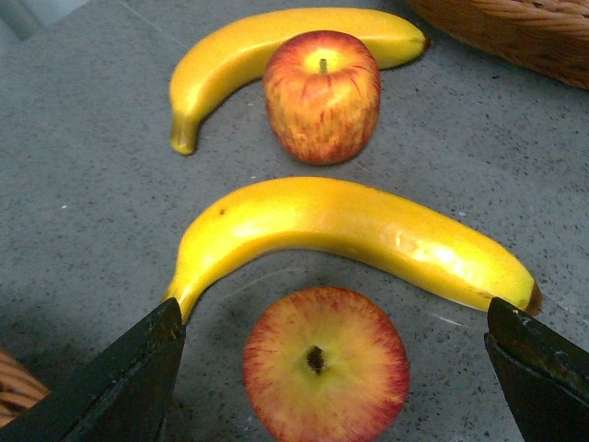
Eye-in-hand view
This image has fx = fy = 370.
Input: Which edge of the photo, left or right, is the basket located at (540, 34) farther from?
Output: Left.
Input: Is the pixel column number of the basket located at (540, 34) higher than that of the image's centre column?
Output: Yes.
